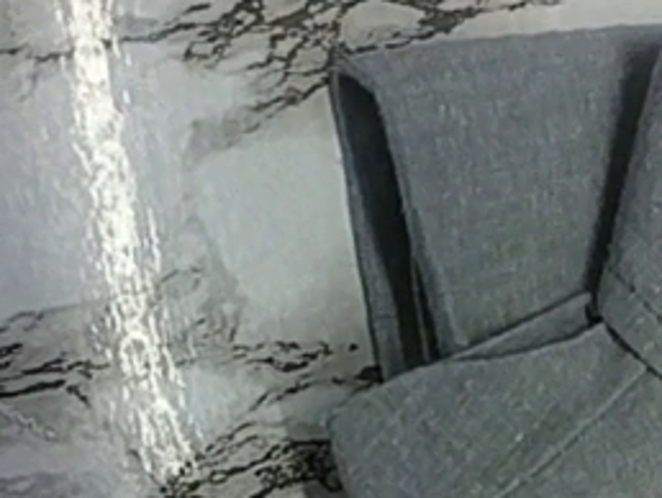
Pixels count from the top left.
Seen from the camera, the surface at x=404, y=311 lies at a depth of 14 cm.
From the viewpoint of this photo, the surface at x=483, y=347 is 12 cm away.
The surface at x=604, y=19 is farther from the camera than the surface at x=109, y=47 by 3 cm.
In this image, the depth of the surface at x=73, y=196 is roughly 12 cm.
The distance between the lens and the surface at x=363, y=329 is 14 cm.
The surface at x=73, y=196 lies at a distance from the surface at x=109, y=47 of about 2 cm.
